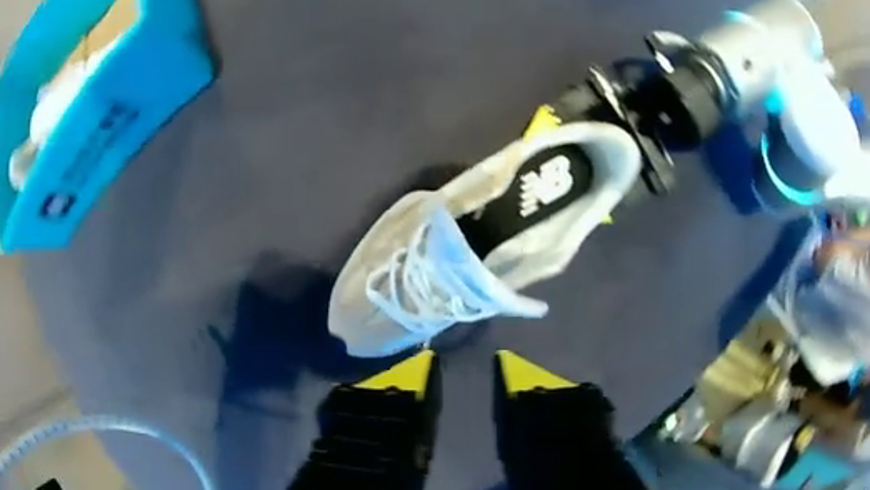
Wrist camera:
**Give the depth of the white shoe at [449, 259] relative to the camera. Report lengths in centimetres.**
22.9

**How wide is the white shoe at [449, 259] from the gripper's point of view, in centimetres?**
10.9

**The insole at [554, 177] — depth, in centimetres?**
30.3

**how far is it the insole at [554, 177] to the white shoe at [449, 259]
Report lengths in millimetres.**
131

